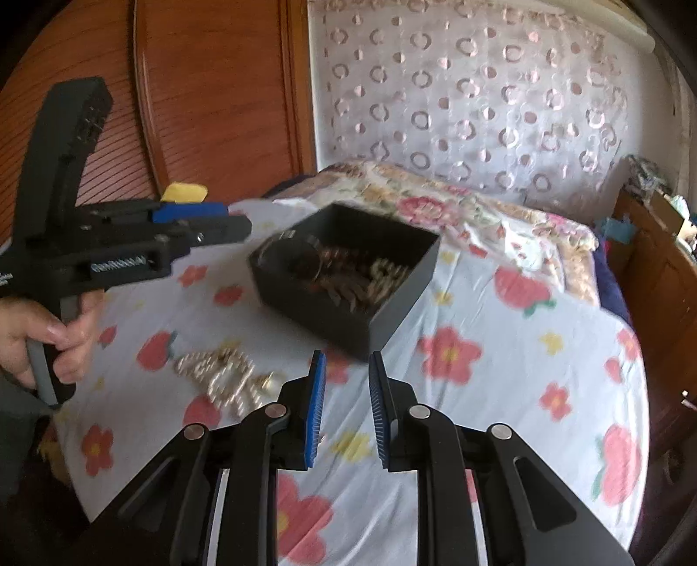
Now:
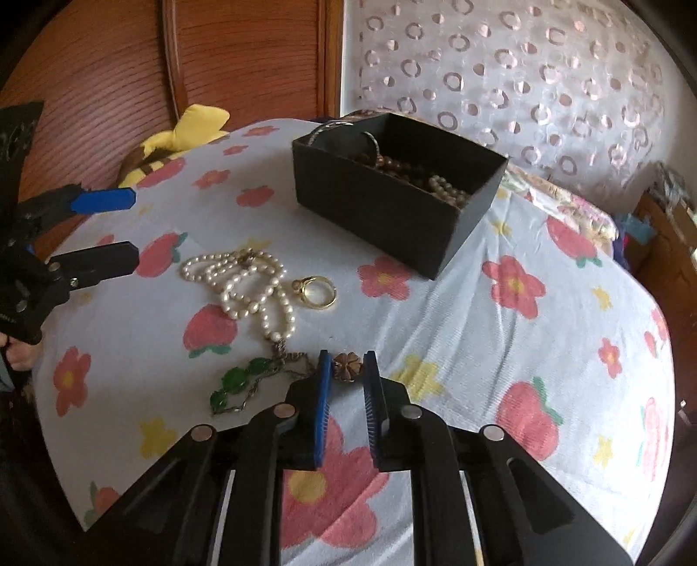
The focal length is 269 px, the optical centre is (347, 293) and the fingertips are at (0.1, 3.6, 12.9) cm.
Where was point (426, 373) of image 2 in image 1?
[359, 442]
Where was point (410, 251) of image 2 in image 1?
[349, 341]
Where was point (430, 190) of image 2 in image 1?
[369, 281]
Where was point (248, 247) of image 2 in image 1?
[225, 346]
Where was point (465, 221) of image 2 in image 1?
[391, 311]
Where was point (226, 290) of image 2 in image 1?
[210, 385]
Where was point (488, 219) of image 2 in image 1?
[431, 290]
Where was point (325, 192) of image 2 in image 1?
[278, 299]
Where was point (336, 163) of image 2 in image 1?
[279, 282]
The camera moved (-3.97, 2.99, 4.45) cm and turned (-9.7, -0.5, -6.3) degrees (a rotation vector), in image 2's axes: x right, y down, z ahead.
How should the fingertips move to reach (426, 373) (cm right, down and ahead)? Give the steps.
In image 1: (359, 442)
Lens distortion: large, but it has little effect on this depth
Corrected for the turn = (359, 442) rotated by (9.7, 0.5, 6.3) degrees = (348, 388)
Parallax in x = 348 - 426 = -78 px
Pixels from centre = 348 - 347 = 1 px
Depth = (focal length * move right - pixels from centre * move ahead) / parallax = (269 * (-3.97) - 1 * 4.45) / (-78) = (-1067.93 - 4.45) / (-78) = -1072.38 / (-78) = 13.7 cm
Right of the camera ~ 4.3 cm
Down from the camera ~ 4.3 cm
Offset = (right, down, depth) - fingertips = (4.3, 4.3, 13.7) - (0.1, 3.6, 12.9) = (4.2, 0.7, 0.8) cm
Is that point where the fingertips would close? maybe
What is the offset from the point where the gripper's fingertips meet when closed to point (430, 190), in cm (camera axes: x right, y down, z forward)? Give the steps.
In image 1: (369, 281)
Lens distortion: too large to triangulate
Depth ~ 20.7 cm
Right of the camera ~ 7.0 cm
Down from the camera ~ -8.7 cm
Offset = (right, down, depth) - fingertips = (7.0, -8.7, 20.7) - (0.1, 3.6, 12.9) = (6.9, -12.3, 7.8) cm
Is that point where the fingertips would close? no
